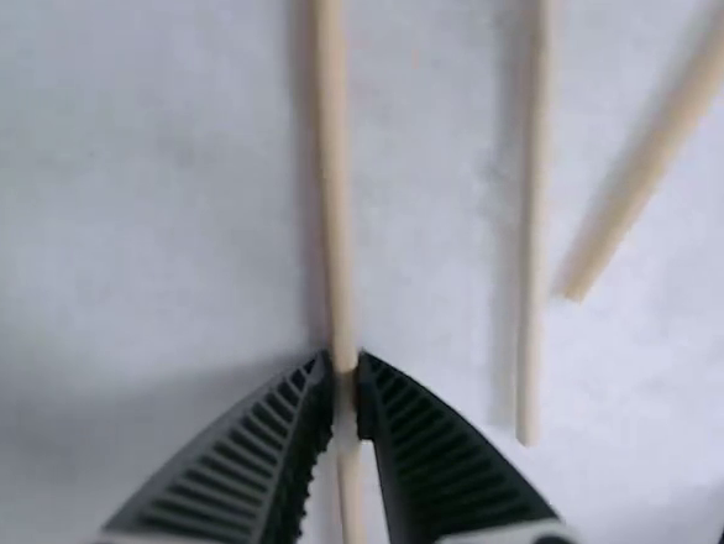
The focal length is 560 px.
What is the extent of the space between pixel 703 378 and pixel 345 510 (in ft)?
0.37

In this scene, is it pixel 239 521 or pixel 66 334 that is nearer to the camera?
pixel 239 521

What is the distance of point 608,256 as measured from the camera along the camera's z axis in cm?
13.8

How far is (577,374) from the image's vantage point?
155mm

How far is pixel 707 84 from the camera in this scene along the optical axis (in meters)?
0.12

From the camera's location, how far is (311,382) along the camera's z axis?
0.12 m

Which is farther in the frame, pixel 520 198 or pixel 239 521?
pixel 520 198

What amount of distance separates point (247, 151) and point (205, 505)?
63 mm

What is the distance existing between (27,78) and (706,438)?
0.21 m

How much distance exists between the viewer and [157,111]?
0.10 metres

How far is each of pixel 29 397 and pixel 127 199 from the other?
5.2cm

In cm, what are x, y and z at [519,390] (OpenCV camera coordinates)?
(4.3, 3.2, 15.5)

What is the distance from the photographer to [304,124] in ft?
0.36

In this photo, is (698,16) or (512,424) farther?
(512,424)

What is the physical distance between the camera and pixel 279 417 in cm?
10.7

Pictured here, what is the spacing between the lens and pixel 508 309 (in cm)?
14.2

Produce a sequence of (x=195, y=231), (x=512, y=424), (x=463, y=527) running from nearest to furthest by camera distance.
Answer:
(x=463, y=527) → (x=195, y=231) → (x=512, y=424)

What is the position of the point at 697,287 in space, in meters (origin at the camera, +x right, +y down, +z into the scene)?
(0.088, 0.004, 0.149)

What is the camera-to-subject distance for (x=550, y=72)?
113 millimetres

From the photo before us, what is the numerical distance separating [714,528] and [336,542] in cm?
14.9

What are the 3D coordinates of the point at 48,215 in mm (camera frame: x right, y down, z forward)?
(-59, -11, 106)

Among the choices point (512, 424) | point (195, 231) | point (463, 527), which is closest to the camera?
point (463, 527)

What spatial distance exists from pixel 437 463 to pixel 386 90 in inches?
2.74
